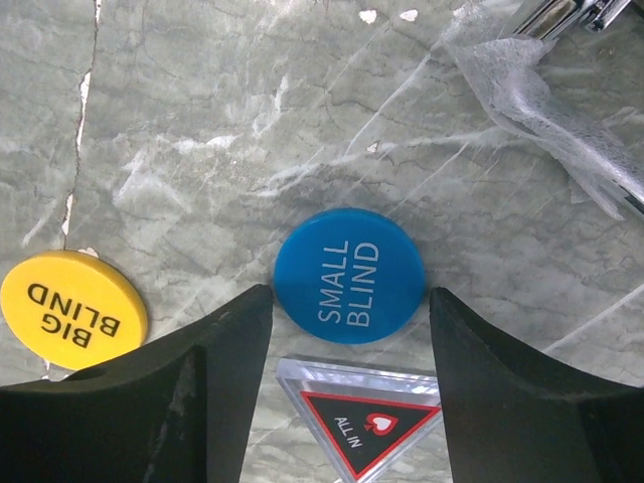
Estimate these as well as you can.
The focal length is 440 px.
the blue button at pixel x=349, y=272 width (cm) = 5
depth of the round yellow plastic button at pixel x=73, y=312 (cm) = 15
the blue button at pixel x=349, y=272 depth (cm) = 14
